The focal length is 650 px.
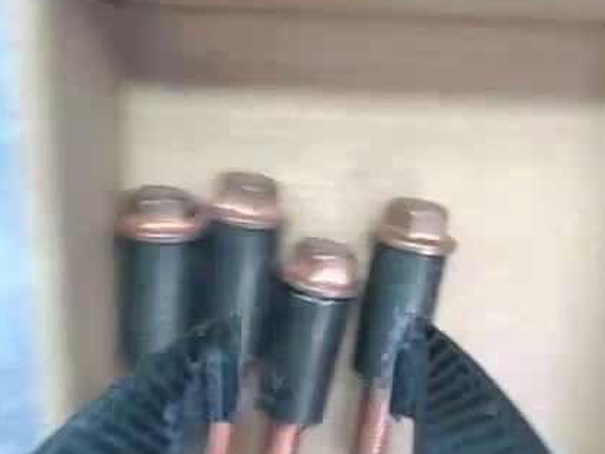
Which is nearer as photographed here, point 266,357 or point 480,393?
point 480,393

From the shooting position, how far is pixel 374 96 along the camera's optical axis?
0.167 metres

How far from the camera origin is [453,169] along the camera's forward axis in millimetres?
172

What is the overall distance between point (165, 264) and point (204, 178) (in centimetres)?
2.7

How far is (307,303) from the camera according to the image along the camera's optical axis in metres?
0.162

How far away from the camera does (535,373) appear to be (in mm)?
186

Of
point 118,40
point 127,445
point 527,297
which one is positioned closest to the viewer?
point 127,445

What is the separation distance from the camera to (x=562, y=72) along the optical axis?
0.545 feet

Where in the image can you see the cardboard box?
(71, 156)

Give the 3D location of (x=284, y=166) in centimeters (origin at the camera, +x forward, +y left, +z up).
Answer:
(17.0, 0.5, 1.6)

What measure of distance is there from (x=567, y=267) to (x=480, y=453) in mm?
100

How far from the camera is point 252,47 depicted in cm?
16.3

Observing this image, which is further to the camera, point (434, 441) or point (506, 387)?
point (506, 387)

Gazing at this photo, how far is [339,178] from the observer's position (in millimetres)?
171

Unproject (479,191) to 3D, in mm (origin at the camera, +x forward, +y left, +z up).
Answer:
(173, -46, 9)

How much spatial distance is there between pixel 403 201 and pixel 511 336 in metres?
0.050

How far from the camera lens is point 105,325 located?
15.6 centimetres

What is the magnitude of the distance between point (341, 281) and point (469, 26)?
70 mm
